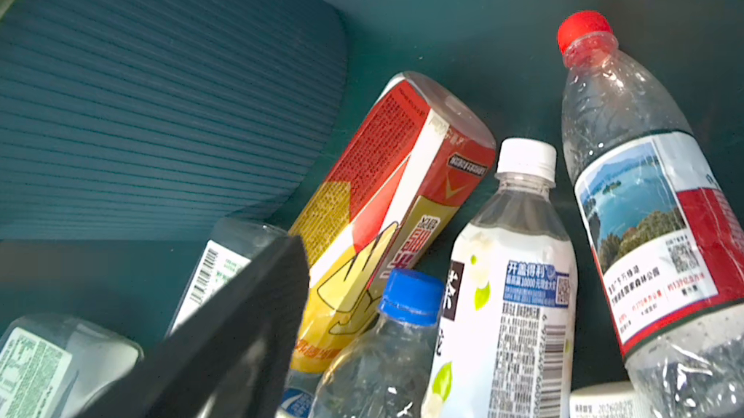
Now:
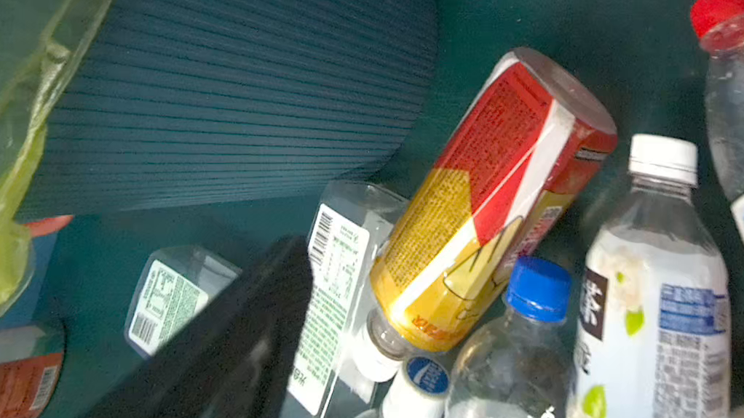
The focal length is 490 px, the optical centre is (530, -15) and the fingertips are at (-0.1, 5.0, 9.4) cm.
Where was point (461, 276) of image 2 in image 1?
[336, 285]
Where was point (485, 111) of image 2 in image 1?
[371, 125]
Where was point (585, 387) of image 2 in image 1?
[437, 368]
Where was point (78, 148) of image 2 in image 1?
out of view
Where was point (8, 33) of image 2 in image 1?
out of view
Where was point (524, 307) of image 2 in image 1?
[395, 311]
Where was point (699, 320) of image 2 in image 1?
[540, 292]
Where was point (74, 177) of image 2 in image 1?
out of view
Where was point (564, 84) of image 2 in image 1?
[452, 107]
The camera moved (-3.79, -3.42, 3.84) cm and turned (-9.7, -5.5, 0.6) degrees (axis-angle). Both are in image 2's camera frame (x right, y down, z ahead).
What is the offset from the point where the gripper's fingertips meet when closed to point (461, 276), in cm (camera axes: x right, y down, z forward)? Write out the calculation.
In image 1: (336, 285)
Lens distortion: small
With the camera's turn undone = (336, 285) rotated by (9.7, 5.5, -0.6) degrees = (404, 175)
Disparity in y = 175 − 276 = -101 px
Pixels from centre = 175 − (-15) = 190 px
Depth = (focal length × move down − pixels from centre × move ahead) / disparity = (490 × (-3.42) − 190 × 3.84) / (-101) = (-1675.8 − 729.6) / (-101) = -2405.4 / (-101) = 23.8 cm
Right of the camera ≈ -3.4 cm
Down from the camera ≈ 13.3 cm
Offset = (right, down, depth) − fingertips = (-3.4, 13.3, 23.8) − (-0.1, 5.0, 9.4) = (-3.3, 8.3, 14.4) cm
If I closed now, would that point be between the fingertips? no
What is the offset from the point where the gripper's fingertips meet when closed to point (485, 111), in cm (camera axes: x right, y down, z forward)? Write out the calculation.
In image 1: (371, 125)
Lens distortion: small
With the camera's turn undone = (371, 125) rotated by (9.7, 5.5, -0.6) degrees = (427, 38)
Disparity in y = 38 − 111 = -73 px
Pixels from centre = 38 − (-15) = 53 px
Depth = (focal length × move down − pixels from centre × move ahead) / disparity = (490 × (-3.42) − 53 × 3.84) / (-73) = (-1675.8 − 203.52) / (-73) = -1879.32 / (-73) = 25.7 cm
Right of the camera ≈ -2.4 cm
Down from the camera ≈ 6.2 cm
Offset = (right, down, depth) − fingertips = (-2.4, 6.2, 25.7) − (-0.1, 5.0, 9.4) = (-2.3, 1.2, 16.3) cm
If I closed now, would that point be between the fingertips? no
